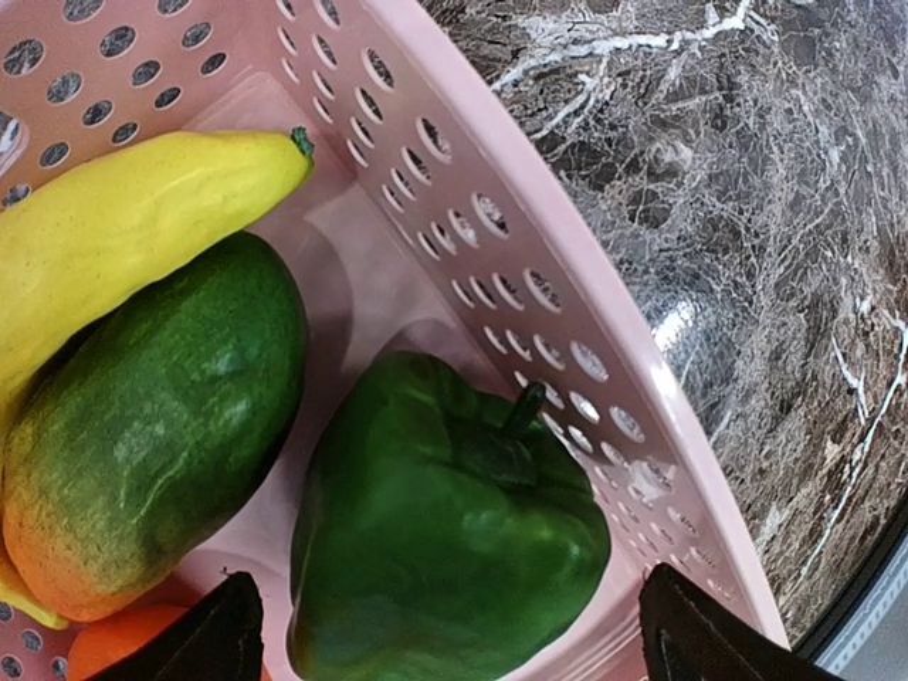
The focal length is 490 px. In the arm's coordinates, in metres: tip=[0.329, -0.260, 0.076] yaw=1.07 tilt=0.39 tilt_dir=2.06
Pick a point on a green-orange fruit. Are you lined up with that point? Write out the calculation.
Green-orange fruit: at (142, 426)
Where the gripper would land: (453, 600)
Offset right in the image ≈ -0.060 m
Offset up in the image ≈ 0.039 m
Image right, in the arm's axes = (cos(yaw), sin(yaw)) = (cos(1.07), sin(1.07)) = (0.480, 0.877)
Image up, in the arm's axes = (-sin(yaw), cos(yaw)) = (-0.877, 0.480)
Move = offset right · image right + offset up · image up = -0.060 · (0.480, 0.877) + 0.039 · (-0.877, 0.480) = (-0.063, -0.034) m
Goal = tip + move = (0.329, -0.260) + (-0.063, -0.034) = (0.266, -0.294) m
Length of the move = √((-0.063)² + (-0.034)²) = 0.072 m
Lined up (within 0.02 m)? 0.072 ≥ 0.02, so no
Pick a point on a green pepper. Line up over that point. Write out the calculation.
Green pepper: at (440, 525)
Where the gripper would land: (453, 600)
Offset right in the image ≈ -0.004 m
Offset up in the image ≈ 0.022 m
Image right, in the arm's axes = (cos(yaw), sin(yaw)) = (cos(1.07), sin(1.07)) = (0.480, 0.877)
Image up, in the arm's axes = (-sin(yaw), cos(yaw)) = (-0.877, 0.480)
Move = offset right · image right + offset up · image up = -0.004 · (0.480, 0.877) + 0.022 · (-0.877, 0.480) = (-0.021, 0.007) m
Goal = tip + move = (0.329, -0.260) + (-0.021, 0.007) = (0.308, -0.253) m
Length of the move = √((-0.021)² + 0.007²) = 0.022 m
Already lined up (within 0.02 m)? 0.022 ≥ 0.02, so no
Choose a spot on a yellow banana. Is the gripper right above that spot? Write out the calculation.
Yellow banana: at (128, 213)
Where the gripper would land: (453, 600)
Offset right in the image ≈ -0.057 m
Offset up in the image ≈ 0.078 m
Image right, in the arm's axes = (cos(yaw), sin(yaw)) = (cos(1.07), sin(1.07)) = (0.480, 0.877)
Image up, in the arm's axes = (-sin(yaw), cos(yaw)) = (-0.877, 0.480)
Move = offset right · image right + offset up · image up = -0.057 · (0.480, 0.877) + 0.078 · (-0.877, 0.480) = (-0.096, -0.013) m
Goal = tip + move = (0.329, -0.260) + (-0.096, -0.013) = (0.233, -0.273) m
Length of the move = √((-0.096)² + (-0.013)²) = 0.097 m
Lined up (within 0.02 m)? 0.097 ≥ 0.02, so no
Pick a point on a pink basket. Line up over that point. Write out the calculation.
Pink basket: at (568, 241)
Where the gripper would land: (453, 600)
Offset right in the image ≈ 0.011 m
Offset up in the image ≈ 0.069 m
Image right, in the arm's axes = (cos(yaw), sin(yaw)) = (cos(1.07), sin(1.07)) = (0.480, 0.877)
Image up, in the arm's axes = (-sin(yaw), cos(yaw)) = (-0.877, 0.480)
Move = offset right · image right + offset up · image up = 0.011 · (0.480, 0.877) + 0.069 · (-0.877, 0.480) = (-0.055, 0.043) m
Goal = tip + move = (0.329, -0.260) + (-0.055, 0.043) = (0.274, -0.217) m
Length of the move = √((-0.055)² + 0.043²) = 0.070 m
Already lined up (within 0.02 m)? 0.070 ≥ 0.02, so no
